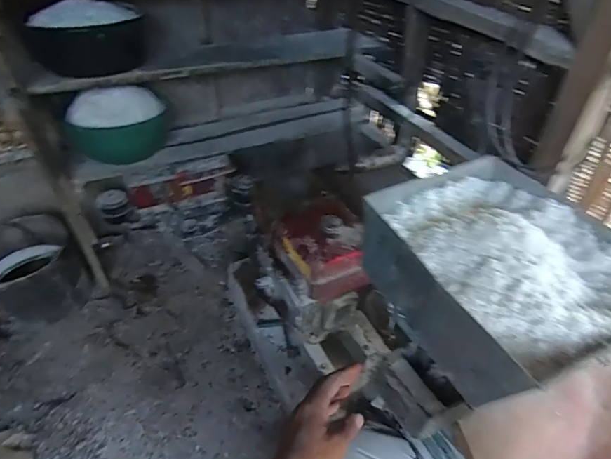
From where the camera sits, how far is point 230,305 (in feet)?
5.917

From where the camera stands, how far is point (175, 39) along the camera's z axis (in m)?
1.756

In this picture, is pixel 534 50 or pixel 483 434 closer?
pixel 483 434

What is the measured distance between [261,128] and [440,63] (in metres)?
0.782

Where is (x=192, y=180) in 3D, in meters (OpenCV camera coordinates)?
(-0.532, -0.226, 1.942)

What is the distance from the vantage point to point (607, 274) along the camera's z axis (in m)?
0.448

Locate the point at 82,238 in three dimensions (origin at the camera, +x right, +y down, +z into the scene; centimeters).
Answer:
(-92.2, 4.1, 168.2)

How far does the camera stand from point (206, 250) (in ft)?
6.695

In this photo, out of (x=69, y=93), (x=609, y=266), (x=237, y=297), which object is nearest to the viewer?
(x=609, y=266)

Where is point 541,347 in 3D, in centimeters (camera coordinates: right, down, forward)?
(22.1, 11.1, 37.9)

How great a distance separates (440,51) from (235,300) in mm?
1314

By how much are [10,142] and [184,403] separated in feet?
4.675

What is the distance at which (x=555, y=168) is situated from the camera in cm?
114.3

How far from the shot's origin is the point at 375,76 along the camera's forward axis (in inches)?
65.10

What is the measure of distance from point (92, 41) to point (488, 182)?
1271mm

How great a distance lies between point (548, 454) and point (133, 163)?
1721 mm

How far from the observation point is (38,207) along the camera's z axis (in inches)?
76.44

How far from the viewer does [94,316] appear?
1.846 meters

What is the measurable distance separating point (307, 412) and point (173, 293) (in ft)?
5.102

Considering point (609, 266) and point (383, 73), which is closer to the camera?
point (609, 266)

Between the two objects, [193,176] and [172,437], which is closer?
[172,437]

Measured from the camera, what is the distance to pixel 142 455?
1.317 metres

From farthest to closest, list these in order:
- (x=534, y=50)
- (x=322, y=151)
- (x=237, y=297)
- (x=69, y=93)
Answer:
(x=322, y=151), (x=237, y=297), (x=69, y=93), (x=534, y=50)
